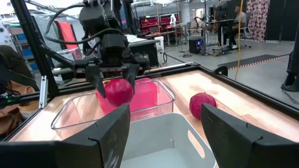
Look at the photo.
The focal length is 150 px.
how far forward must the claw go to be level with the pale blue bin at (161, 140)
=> 14.9 centimeters.
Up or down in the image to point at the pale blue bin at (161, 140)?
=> Down.
